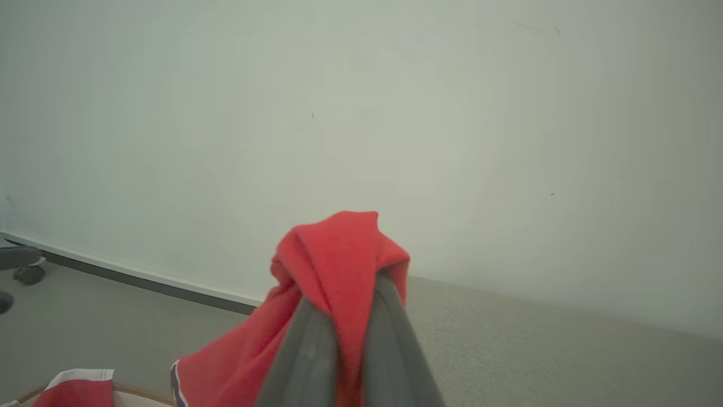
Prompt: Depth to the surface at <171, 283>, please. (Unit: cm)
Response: Roughly 79.9 centimetres.

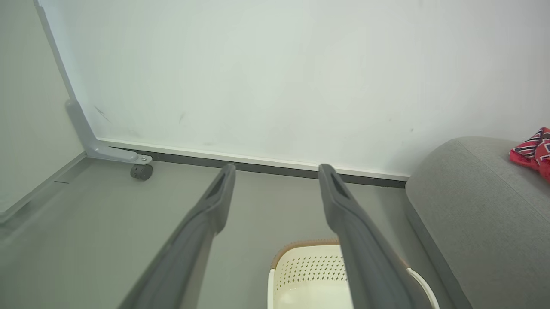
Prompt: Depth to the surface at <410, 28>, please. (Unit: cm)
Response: Roughly 51.5 centimetres.

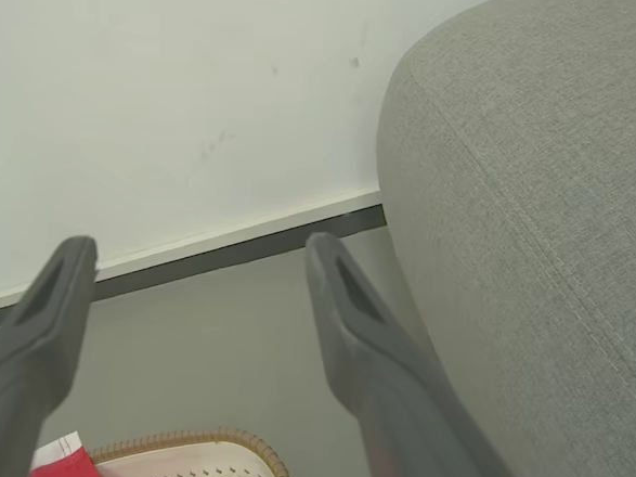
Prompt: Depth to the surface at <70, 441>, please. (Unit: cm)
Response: Roughly 44.1 centimetres.

